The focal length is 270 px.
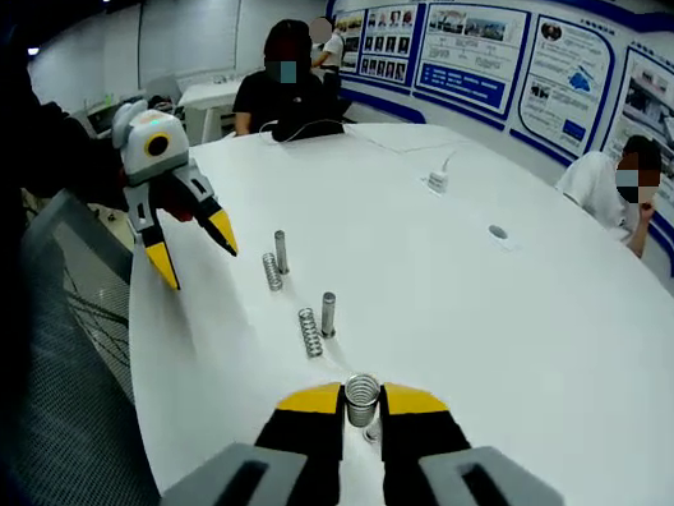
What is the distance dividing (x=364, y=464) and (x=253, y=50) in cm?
487.6

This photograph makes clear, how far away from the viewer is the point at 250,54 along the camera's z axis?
131.32 inches

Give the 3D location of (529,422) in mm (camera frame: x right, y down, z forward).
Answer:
(191, 174, 181)

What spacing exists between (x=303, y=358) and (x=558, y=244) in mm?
552

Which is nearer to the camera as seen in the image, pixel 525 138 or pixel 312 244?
pixel 312 244

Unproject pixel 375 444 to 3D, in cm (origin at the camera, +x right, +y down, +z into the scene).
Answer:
(2.8, 15.9, 18.1)

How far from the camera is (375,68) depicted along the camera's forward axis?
2.876 m

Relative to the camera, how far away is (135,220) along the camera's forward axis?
0.210 meters

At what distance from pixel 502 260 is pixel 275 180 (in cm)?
44.5

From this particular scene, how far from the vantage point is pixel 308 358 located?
24.4 centimetres

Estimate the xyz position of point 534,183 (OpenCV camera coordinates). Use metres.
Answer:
(0.657, -0.242, 0.708)

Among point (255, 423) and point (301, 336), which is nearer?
point (255, 423)

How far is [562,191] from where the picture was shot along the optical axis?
0.781m

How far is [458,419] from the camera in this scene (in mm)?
195

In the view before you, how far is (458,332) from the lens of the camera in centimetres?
27.2

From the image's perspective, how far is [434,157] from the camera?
2.326ft

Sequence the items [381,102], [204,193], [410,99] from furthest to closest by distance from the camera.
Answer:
[381,102] > [410,99] > [204,193]

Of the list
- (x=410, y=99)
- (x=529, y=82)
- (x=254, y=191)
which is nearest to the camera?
(x=254, y=191)

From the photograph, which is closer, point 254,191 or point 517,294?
point 517,294

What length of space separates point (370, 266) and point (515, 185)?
1.965 feet

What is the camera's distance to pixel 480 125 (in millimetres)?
1971

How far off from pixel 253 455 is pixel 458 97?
2.759 meters

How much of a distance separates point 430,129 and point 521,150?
4.374 feet
